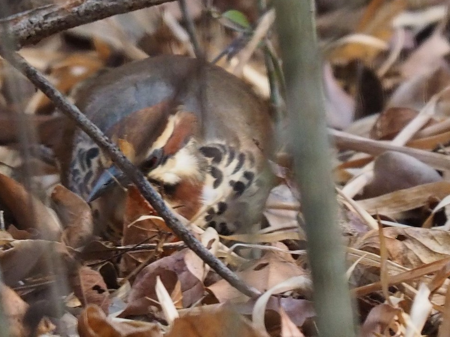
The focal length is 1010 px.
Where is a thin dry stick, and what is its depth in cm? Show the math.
Location: (131, 175)
Edges: (15, 53), (249, 296)
Size in pixels = sqrt((249 - 15)**2 + (296 - 53)**2) = 337 px
Real size ~ 13.5 cm
Distance = focal length * real size / size in pixels = 1010 * 13.5 / 337 = 40.5 cm
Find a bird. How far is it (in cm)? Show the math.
Location: (176, 141)
Edges: (72, 99), (269, 165)
Size in pixels = sqrt((269 - 72)**2 + (165 - 99)**2) = 208 px
Real size ~ 11.4 cm
Distance = focal length * real size / size in pixels = 1010 * 11.4 / 208 = 55.4 cm
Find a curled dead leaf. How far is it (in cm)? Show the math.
Location: (260, 275)
Edges: (215, 295), (294, 259)
Size in pixels = sqrt((294 - 215)**2 + (295 - 259)**2) = 87 px
Real size ~ 3.8 cm
Distance = focal length * real size / size in pixels = 1010 * 3.8 / 87 = 44.1 cm
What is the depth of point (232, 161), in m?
0.57
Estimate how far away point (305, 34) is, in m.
0.28
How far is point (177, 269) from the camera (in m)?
0.46
